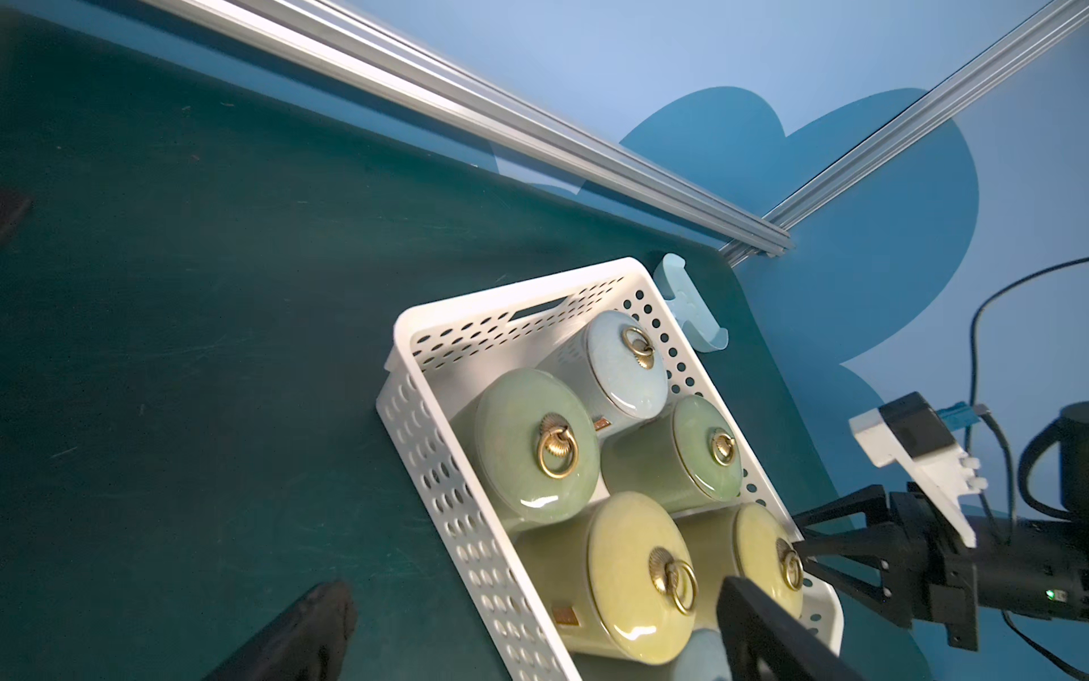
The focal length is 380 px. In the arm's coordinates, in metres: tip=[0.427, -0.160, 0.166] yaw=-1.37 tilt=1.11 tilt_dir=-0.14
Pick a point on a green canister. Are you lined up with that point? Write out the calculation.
Green canister: at (675, 459)
Going straight down, the gripper lands at: (380, 599)
Offset right in the image ≈ 0.156 m
Offset up in the image ≈ 0.075 m
Image right, in the arm's axes = (cos(yaw), sin(yaw)) = (cos(-1.37), sin(-1.37)) = (0.199, -0.980)
Image up, in the arm's axes = (-sin(yaw), cos(yaw)) = (0.980, 0.199)
Move = offset right × image right + offset up × image up = 0.156 × (0.199, -0.980) + 0.075 × (0.980, 0.199) = (0.105, -0.138) m
Goal = tip + move = (0.427, -0.160) + (0.105, -0.138) = (0.532, -0.298) m
Length of the move = √(0.105² + (-0.138)²) = 0.173 m
Lined up (within 0.02 m)? 0.173 ≥ 0.02, so no
